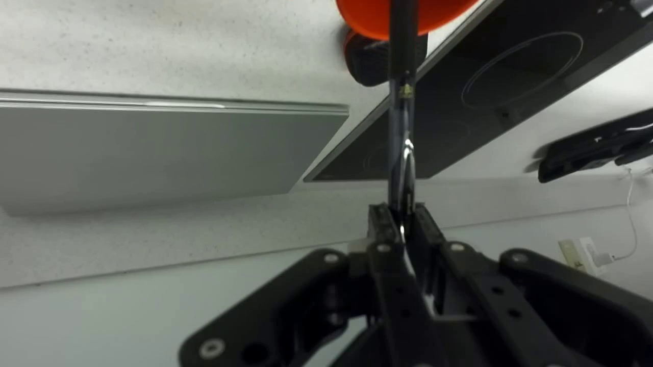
Question: From the viewpoint of this shot, is the spot at (374, 209) under 70 mm away? True or false?
Answer: False.

Question: Tell me the depth offset from the spot at (438, 310) to the spot at (508, 84).
Answer: 341 mm.

Question: What's the distance to the spot at (508, 153) from the camera position?
Answer: 743 mm.

Question: In this image, is the spot at (337, 135) over 900 mm away from the camera? True or false?
Answer: False.

Question: Need the closer of the spot at (303, 245) and the spot at (596, 155) to the camera.
Answer: The spot at (303, 245).

Question: How far is the spot at (508, 84) located from the spot at (303, 245)?
Answer: 388 mm.

